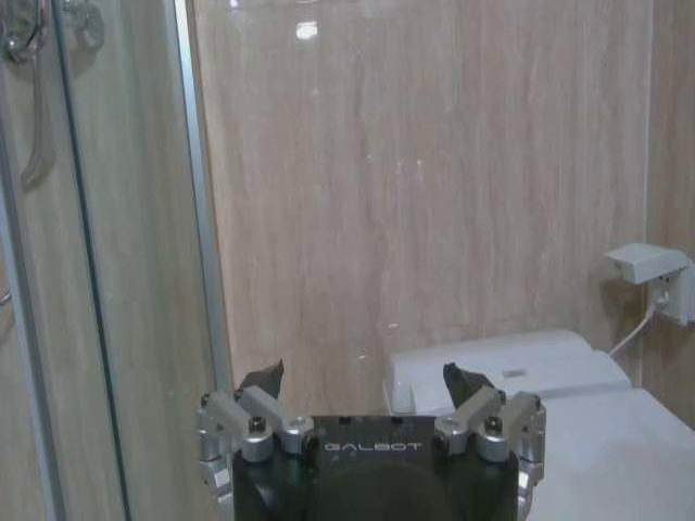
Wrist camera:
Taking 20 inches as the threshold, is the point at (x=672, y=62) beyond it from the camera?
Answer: yes
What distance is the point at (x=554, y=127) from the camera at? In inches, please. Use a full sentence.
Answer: The distance from the camera to the point at (x=554, y=127) is 33.6 inches.
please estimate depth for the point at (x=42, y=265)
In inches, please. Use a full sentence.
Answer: The distance between the lens and the point at (x=42, y=265) is 31.5 inches.
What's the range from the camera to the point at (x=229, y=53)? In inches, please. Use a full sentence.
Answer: The point at (x=229, y=53) is at a depth of 32.4 inches.
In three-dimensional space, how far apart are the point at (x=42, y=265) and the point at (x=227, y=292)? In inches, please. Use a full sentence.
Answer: Taking depth into account, the point at (x=42, y=265) and the point at (x=227, y=292) are 16.3 inches apart.
